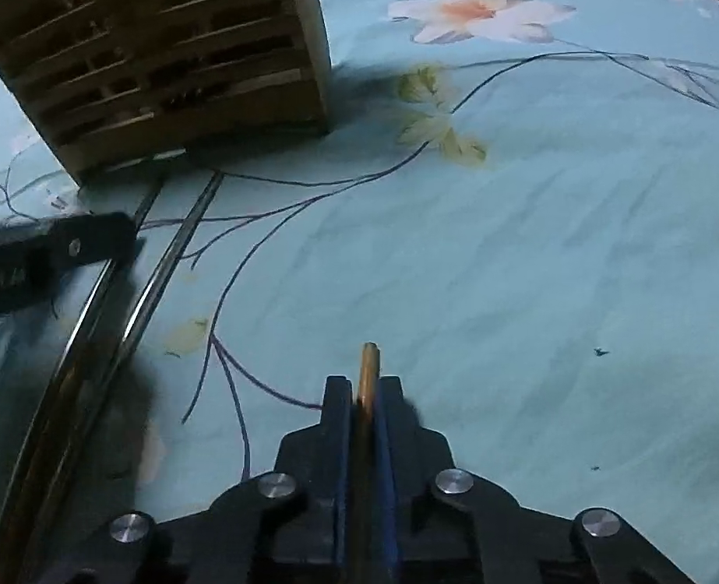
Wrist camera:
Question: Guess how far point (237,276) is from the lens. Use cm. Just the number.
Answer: 16.4

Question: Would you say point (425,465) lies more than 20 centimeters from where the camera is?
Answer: No.

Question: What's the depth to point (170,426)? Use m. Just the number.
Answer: 0.136

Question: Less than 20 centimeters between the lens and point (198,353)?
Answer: Yes.

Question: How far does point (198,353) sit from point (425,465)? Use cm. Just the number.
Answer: 9.1

